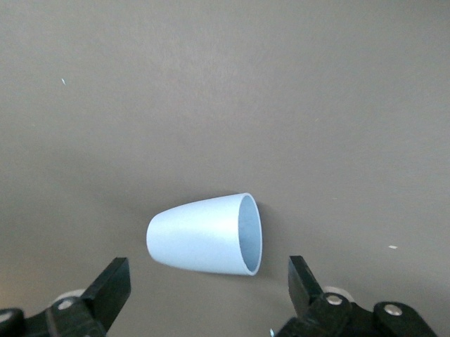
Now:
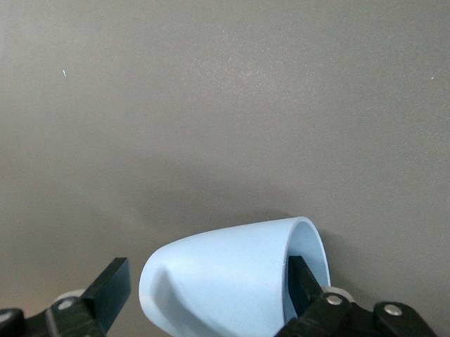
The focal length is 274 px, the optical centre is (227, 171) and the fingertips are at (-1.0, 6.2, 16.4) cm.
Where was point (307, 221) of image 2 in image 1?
[249, 195]
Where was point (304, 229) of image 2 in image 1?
[247, 201]
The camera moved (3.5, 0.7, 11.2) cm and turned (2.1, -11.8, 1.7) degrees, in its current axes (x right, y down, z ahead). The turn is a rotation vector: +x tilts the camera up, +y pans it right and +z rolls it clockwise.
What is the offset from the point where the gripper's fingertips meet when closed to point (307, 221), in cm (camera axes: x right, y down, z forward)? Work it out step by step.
Match in image 1: (249, 195)
Lens distortion: small, but the shift is too small to rely on once the turn is undone
Depth by eye ≈ 15.5 cm
Right of the camera = (x - centre x) * depth / focal length = (307 - 227) * 15.5 / 274 = 4.5 cm
Down from the camera = (y - centre y) * depth / focal length = (221 - 171) * 15.5 / 274 = 2.8 cm
From the fingertips = (right, down, depth) - fingertips = (4.5, 2.8, 15.5) - (-1.0, 6.2, 16.4) = (5.5, -3.4, -0.9) cm
Between the fingers? no
